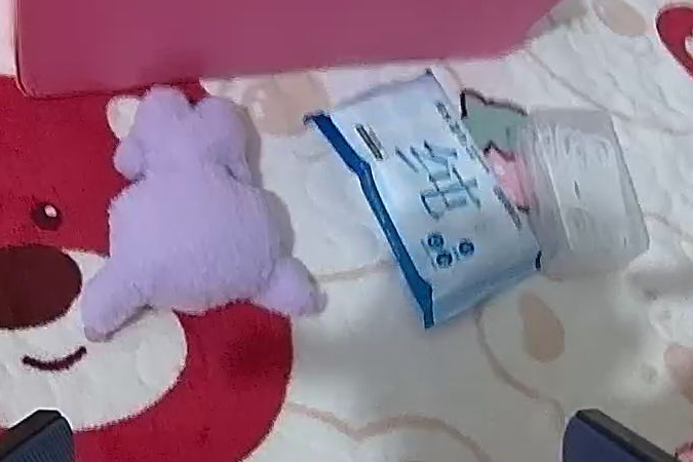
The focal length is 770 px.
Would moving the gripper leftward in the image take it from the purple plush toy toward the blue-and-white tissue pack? no
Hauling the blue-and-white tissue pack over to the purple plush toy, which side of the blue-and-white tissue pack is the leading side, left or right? left
